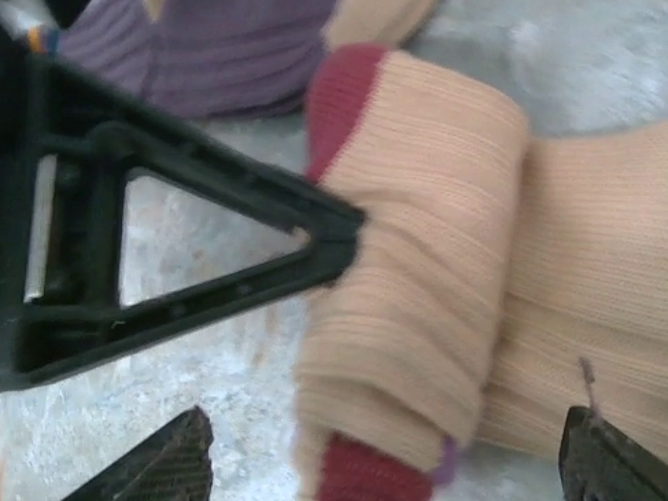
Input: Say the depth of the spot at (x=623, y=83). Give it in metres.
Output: 0.139 m.
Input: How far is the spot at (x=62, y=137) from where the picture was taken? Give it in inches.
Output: 4.2 in.
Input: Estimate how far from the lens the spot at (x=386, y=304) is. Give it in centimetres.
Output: 11.8 cm.
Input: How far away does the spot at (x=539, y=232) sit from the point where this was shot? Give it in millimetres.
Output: 134 mm.
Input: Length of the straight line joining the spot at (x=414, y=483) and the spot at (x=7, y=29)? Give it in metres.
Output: 0.116 m.
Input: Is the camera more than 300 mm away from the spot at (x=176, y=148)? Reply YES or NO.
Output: NO.
